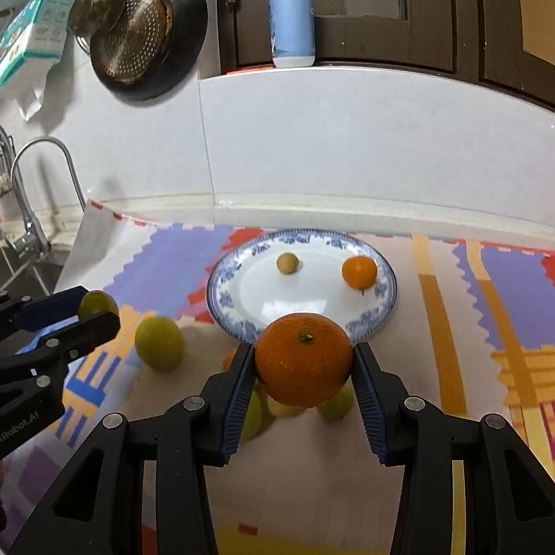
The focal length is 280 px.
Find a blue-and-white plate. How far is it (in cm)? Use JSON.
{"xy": [249, 294], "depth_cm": 32.3}
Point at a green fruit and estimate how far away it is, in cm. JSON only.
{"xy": [160, 341], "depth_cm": 22.0}
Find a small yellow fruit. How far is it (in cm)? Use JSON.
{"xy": [96, 302], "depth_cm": 13.4}
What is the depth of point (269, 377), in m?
0.104
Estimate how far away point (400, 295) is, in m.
0.316
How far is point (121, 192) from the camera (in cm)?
45.5
